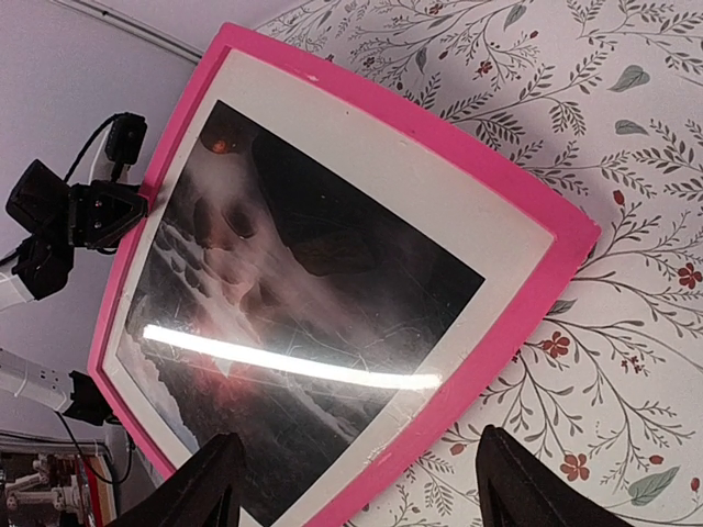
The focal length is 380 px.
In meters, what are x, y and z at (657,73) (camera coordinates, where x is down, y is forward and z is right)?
(-0.125, 0.169, 0.201)

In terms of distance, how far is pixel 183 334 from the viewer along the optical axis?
0.304m

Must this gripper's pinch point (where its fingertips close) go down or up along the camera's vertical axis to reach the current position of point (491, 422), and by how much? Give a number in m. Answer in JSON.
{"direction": "down", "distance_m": 0.049}

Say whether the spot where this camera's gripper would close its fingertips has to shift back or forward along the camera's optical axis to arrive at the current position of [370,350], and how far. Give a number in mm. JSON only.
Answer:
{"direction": "forward", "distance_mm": 137}

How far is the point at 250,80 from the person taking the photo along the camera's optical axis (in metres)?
0.264

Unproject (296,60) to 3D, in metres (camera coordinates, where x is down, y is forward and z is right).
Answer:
(-0.147, 0.245, -0.042)

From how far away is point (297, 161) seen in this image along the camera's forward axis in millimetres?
250

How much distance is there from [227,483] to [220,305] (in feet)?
0.698

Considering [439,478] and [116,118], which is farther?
[116,118]

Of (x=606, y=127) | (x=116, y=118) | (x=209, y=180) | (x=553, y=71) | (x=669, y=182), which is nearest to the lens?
(x=669, y=182)

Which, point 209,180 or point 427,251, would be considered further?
point 209,180

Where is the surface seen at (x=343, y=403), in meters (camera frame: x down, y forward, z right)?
(0.095, 0.238, -0.007)

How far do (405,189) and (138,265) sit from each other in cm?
27.2

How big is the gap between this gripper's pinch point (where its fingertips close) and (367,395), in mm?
142

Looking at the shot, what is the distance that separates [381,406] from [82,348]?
82.2 centimetres

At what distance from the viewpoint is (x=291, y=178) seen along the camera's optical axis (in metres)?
0.252

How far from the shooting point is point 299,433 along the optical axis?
10.00 inches

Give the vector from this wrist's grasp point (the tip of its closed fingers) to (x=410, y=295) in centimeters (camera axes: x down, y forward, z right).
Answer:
(-3.2, 12.6, 3.2)

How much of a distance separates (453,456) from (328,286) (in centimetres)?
14.2

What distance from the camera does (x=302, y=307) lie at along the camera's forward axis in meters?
0.251

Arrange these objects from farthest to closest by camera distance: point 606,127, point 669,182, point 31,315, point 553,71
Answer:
1. point 31,315
2. point 553,71
3. point 606,127
4. point 669,182

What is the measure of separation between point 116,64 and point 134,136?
0.534m

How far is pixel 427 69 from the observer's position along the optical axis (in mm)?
299

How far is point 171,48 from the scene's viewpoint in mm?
716

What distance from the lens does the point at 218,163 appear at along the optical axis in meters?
0.280

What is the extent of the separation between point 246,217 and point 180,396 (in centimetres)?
18.5

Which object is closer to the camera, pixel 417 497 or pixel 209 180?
pixel 417 497
